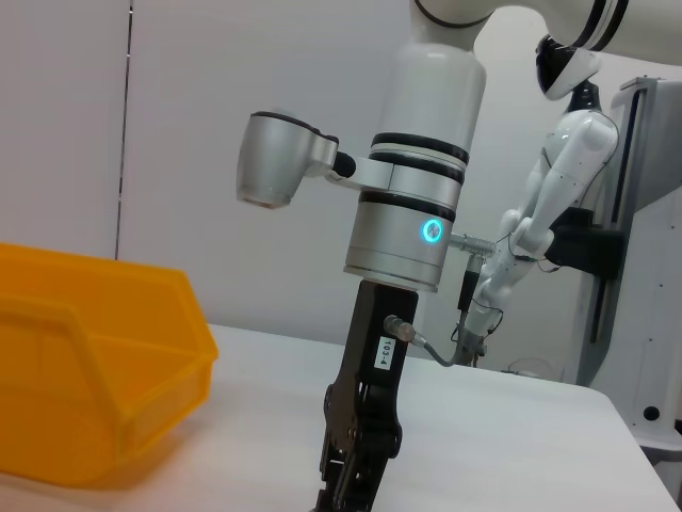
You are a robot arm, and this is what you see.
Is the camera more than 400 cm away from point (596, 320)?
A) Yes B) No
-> B) No
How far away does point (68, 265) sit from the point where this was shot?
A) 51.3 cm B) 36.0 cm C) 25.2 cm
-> A) 51.3 cm
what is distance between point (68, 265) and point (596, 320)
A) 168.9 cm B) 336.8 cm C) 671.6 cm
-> A) 168.9 cm
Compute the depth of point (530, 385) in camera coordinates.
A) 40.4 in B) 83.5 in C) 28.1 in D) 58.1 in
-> C) 28.1 in
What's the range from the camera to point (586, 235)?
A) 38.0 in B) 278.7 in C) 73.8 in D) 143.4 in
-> C) 73.8 in
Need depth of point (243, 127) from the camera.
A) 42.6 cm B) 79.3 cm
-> B) 79.3 cm
